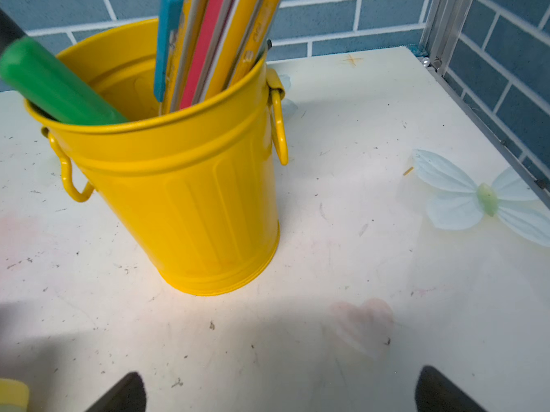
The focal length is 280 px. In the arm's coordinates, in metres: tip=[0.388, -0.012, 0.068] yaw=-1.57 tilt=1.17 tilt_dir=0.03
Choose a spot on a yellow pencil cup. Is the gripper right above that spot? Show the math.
Yellow pencil cup: pixel (180, 170)
Where the gripper would land: (281, 410)
Offset right in the image ≈ -0.033 m
Offset up in the image ≈ 0.058 m
Image right, in the arm's axes = (cos(yaw), sin(yaw)) = (cos(-1.57), sin(-1.57)) = (0.001, -1.000)
Image up, in the arm's axes = (-sin(yaw), cos(yaw)) = (1.000, 0.001)
Move = offset right × image right + offset up × image up = -0.033 × (0.001, -1.000) + 0.058 × (1.000, 0.001) = (0.058, 0.033) m
New position = tip + move = (0.388, -0.012) + (0.058, 0.033) = (0.446, 0.021) m
Distance to move = √(0.058² + 0.033²) = 0.067 m
Lined up (within 0.02 m)? 0.067 ≥ 0.02, so no
